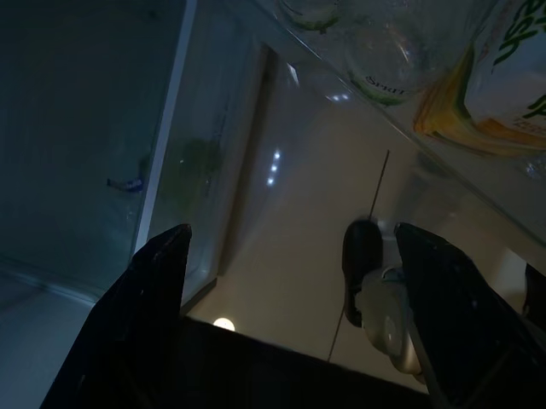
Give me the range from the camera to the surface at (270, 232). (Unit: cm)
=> The surface at (270, 232) sits about 63.2 centimetres away.
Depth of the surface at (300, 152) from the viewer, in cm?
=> I'd say 61.0 centimetres.
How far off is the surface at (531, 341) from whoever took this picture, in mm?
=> The surface at (531, 341) sits about 64 millimetres away.
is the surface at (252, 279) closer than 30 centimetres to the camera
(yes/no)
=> No
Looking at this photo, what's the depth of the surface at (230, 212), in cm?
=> That's 62.5 centimetres.
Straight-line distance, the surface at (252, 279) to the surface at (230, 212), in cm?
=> Roughly 13.2 centimetres.
